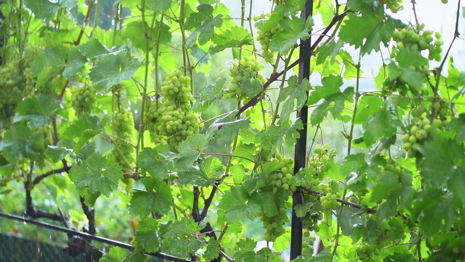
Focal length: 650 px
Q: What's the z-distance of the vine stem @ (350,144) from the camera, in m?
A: 1.39 m or so.
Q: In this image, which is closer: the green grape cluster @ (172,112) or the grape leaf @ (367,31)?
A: The grape leaf is closer.
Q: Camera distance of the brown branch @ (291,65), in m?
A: 1.52 m, roughly.
